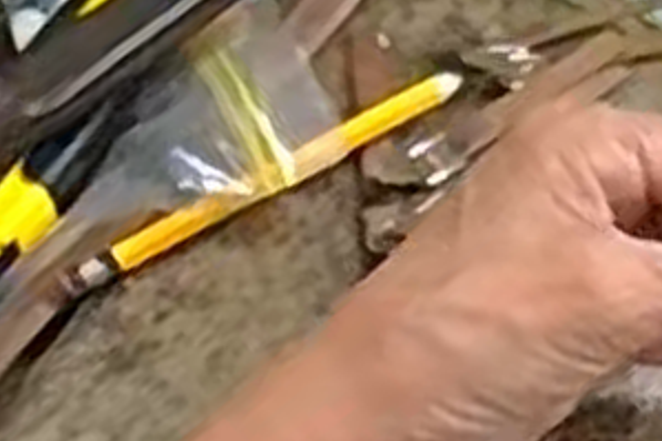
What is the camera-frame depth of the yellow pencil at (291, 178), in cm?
43.9
